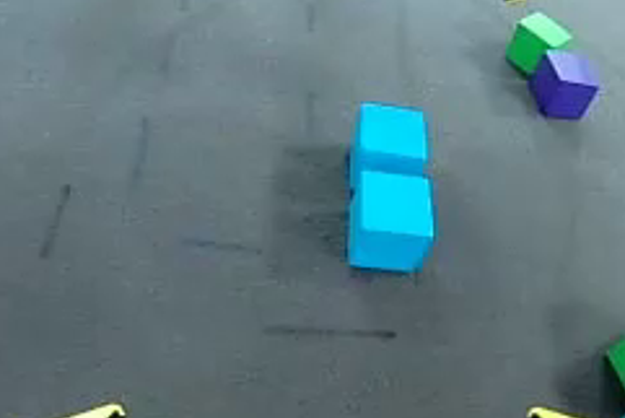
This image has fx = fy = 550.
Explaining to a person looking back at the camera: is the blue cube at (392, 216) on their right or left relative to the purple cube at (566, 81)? right
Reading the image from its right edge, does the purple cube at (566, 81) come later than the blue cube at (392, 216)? no
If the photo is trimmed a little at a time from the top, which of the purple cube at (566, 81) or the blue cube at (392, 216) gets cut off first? the purple cube
